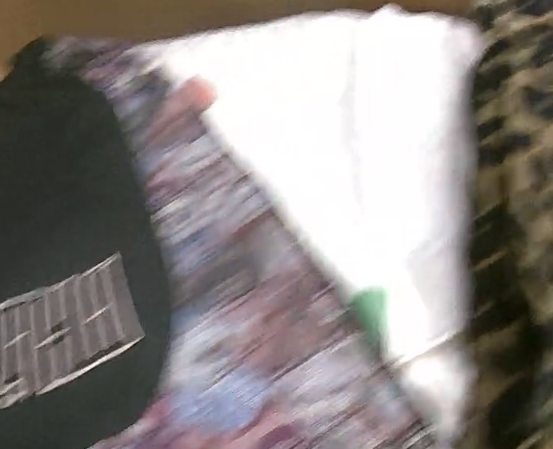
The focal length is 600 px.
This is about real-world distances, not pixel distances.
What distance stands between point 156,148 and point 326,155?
11.2cm

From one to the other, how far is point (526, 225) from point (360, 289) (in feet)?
0.28

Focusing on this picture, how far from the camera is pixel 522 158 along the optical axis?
0.22m

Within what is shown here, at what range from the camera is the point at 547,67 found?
240mm

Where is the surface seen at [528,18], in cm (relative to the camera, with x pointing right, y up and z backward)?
(12.1, 10.7, -26.3)

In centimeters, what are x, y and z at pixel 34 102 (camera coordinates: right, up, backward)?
(-19.6, 10.8, -45.8)

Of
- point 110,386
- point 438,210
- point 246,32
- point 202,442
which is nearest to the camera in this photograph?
point 202,442

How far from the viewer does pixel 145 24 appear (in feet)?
1.77

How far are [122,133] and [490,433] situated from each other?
305 mm

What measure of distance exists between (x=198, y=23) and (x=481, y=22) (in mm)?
308

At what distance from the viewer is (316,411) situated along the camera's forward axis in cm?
21.9

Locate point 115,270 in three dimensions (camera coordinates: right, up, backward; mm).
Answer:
(-85, -23, -307)

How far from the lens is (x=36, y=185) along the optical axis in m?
0.38

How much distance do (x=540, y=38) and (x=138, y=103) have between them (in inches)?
10.74

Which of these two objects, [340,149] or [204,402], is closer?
[204,402]

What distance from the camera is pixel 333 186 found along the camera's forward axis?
0.32 m

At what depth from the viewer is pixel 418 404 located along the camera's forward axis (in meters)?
0.20

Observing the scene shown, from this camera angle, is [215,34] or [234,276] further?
[215,34]

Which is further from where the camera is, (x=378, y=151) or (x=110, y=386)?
(x=378, y=151)

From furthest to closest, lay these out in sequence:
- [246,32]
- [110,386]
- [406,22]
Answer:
[246,32] → [406,22] → [110,386]

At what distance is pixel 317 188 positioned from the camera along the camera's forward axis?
12.64 inches

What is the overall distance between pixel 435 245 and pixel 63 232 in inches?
8.37

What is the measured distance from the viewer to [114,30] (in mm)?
559
